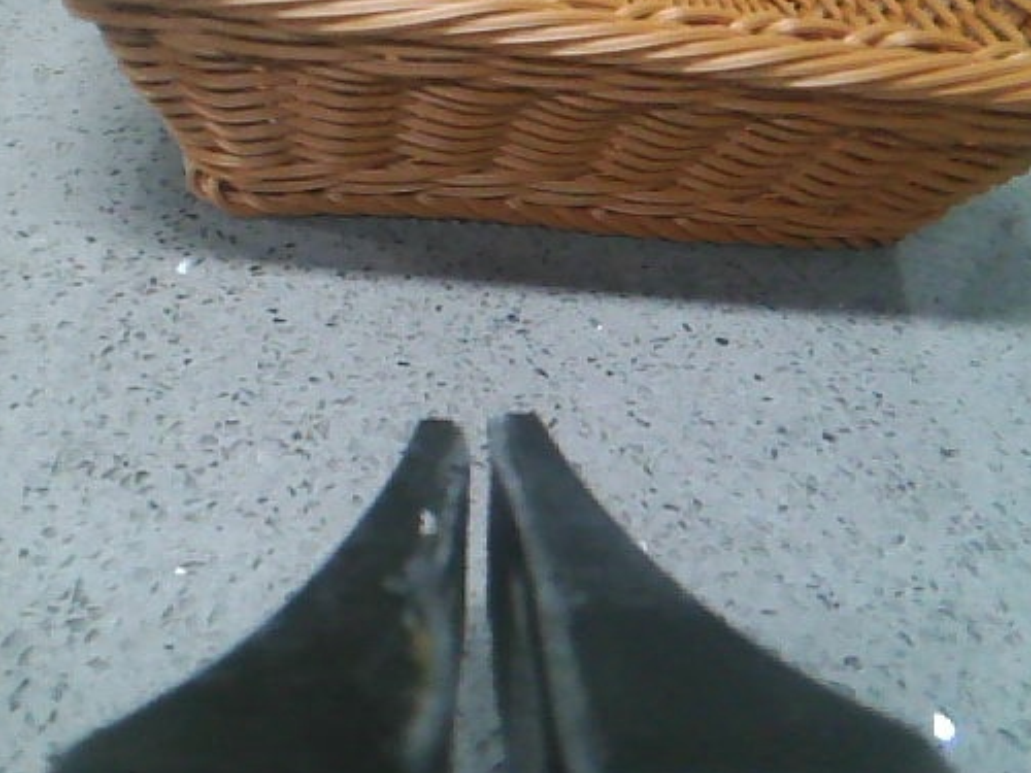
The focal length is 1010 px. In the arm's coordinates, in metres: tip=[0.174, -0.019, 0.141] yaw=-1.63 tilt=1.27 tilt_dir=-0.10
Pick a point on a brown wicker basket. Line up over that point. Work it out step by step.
Brown wicker basket: pixel (679, 17)
Going straight down, the gripper lands at: (418, 718)
Gap right in the image ≈ 0.033 m
Gap up in the image ≈ 0.101 m
Image right, in the arm's axes = (cos(yaw), sin(yaw)) = (cos(-1.63), sin(-1.63)) = (-0.059, -0.998)
Image up, in the arm's axes = (-sin(yaw), cos(yaw)) = (0.998, -0.059)
Move = gap right × image right + gap up × image up = 0.033 × (-0.059, -0.998) + 0.101 × (0.998, -0.059) = (0.099, -0.039) m
Target = tip + move = (0.174, -0.019) + (0.099, -0.039) = (0.273, -0.058) m
Length of the move = √(0.099² + (-0.039)²) = 0.106 m
Lined up before the move (within 0.02 m)? 0.106 ≥ 0.02, so no
